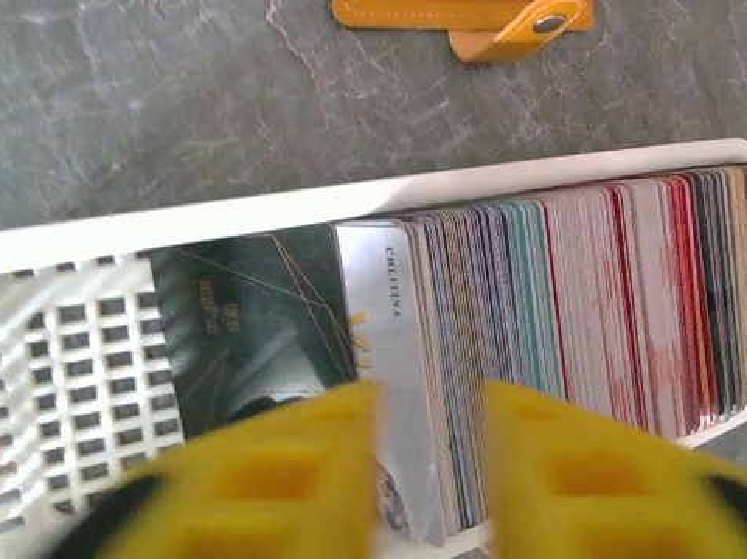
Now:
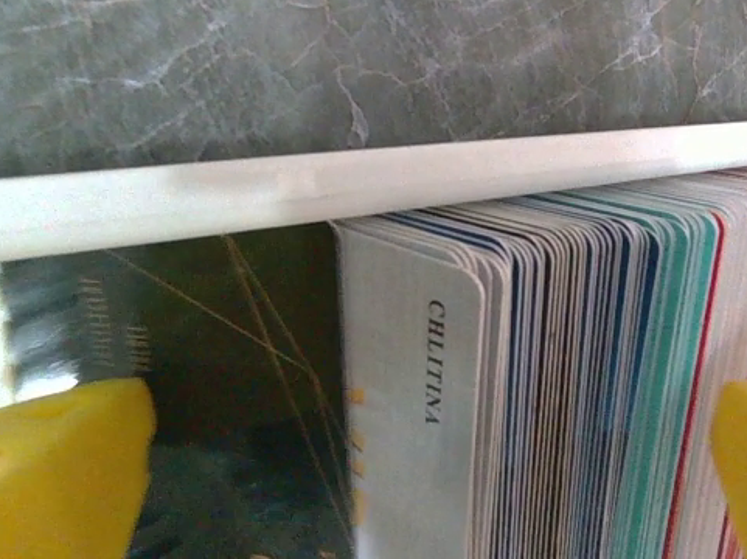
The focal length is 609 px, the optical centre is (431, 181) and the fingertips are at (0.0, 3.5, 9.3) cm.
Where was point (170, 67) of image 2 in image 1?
[251, 171]
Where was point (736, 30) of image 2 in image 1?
[594, 112]
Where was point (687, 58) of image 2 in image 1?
[562, 133]
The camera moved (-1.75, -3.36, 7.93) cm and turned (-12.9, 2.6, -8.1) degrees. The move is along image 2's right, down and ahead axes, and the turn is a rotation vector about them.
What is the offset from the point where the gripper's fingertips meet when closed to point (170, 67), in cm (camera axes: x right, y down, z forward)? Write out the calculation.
Match in image 1: (251, 171)
Lens distortion: small
Corrected for the turn = (251, 171) rotated by (12.9, -2.6, 8.1) degrees = (227, 1)
Parallax in y = 1 - 67 = -66 px
Pixels from centre = 1 - 181 = -180 px
Depth = (focal length * move down - pixels from centre * move ahead) / parallax = (609 * (-3.36) - (-180) * 7.93) / (-66) = (-2046.24 - (-1427.4)) / (-66) = -618.84 / (-66) = 9.4 cm
Right of the camera = (x - centre x) * depth / focal length = (170 - 431) * 9.4 / 609 = -4.0 cm
Down from the camera = (y - centre y) * depth / focal length = (67 - 181) * 9.4 / 609 = -1.8 cm
Offset = (right, down, depth) - fingertips = (-4.0, -1.8, 9.4) - (0.0, 3.5, 9.3) = (-4.0, -5.3, 0.1) cm
Would closing now pinch that exact spot? no
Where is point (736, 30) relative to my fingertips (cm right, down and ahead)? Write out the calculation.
Match in image 1: (594, 112)
Lens distortion: small
Corrected for the turn = (594, 112) rotated by (12.9, -2.6, 8.1) degrees = (590, -8)
Parallax in x = 590 - 736 = -146 px
Pixels from centre = 590 - 431 = 159 px
Depth = (focal length * move right - pixels from centre * move ahead) / parallax = (609 * (-1.75) - 159 * 7.93) / (-146) = (-1065.75 - 1260.87) / (-146) = -2326.62 / (-146) = 15.9 cm
Right of the camera = (x - centre x) * depth / focal length = (736 - 431) * 15.9 / 609 = 8.0 cm
Down from the camera = (y - centre y) * depth / focal length = (30 - 181) * 15.9 / 609 = -3.9 cm
Offset = (right, down, depth) - fingertips = (8.0, -3.9, 15.9) - (0.0, 3.5, 9.3) = (8.0, -7.4, 6.6) cm
Would closing now pinch that exact spot? no
